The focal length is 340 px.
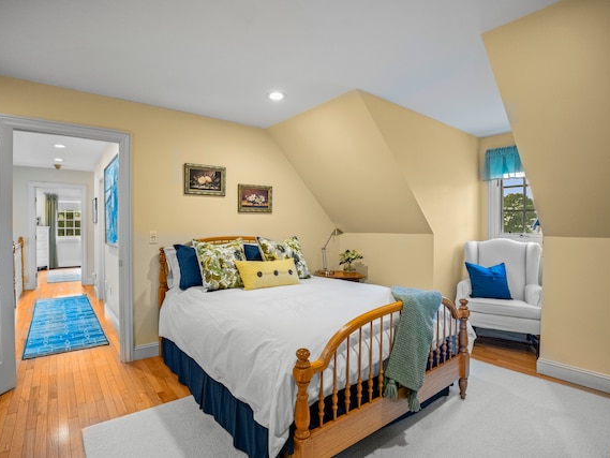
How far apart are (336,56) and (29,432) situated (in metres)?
3.14

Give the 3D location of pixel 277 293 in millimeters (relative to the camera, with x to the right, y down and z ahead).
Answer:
(-230, 525, 2780)

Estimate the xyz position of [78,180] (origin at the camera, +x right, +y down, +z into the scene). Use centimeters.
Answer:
(-456, -97, 674)

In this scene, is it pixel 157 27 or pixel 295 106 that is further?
pixel 295 106

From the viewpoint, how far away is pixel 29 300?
5429 mm

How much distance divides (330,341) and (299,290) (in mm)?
1293

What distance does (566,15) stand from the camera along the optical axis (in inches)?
74.6

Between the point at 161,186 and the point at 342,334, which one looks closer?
the point at 342,334

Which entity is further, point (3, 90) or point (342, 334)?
point (3, 90)

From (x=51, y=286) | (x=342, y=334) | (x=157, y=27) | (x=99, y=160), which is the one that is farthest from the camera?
(x=51, y=286)

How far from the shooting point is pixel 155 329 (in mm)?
3305

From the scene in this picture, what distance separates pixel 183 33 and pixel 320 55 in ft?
2.93

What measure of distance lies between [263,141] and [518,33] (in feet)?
8.86

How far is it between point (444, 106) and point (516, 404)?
2.61m

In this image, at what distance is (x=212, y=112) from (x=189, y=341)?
227 centimetres

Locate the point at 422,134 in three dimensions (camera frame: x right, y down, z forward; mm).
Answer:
(1251, -1005, 3657)

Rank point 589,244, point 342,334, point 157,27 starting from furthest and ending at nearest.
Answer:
point 589,244, point 157,27, point 342,334

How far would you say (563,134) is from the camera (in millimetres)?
2419

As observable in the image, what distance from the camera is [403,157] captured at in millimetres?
3509

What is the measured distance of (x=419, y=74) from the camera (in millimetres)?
2658

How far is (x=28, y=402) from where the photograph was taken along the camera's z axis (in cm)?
241

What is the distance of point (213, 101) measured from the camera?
125 inches

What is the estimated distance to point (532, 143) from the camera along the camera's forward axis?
259 cm
